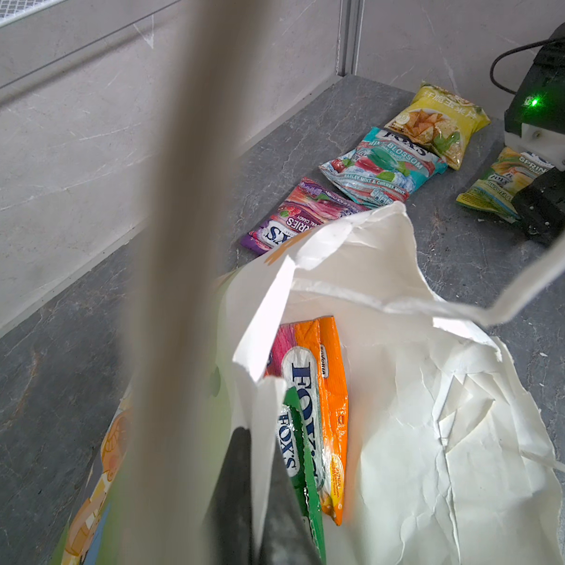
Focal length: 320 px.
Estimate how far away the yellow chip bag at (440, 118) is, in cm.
52.5
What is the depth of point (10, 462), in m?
0.339
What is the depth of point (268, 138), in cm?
60.0
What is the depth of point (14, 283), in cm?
43.8
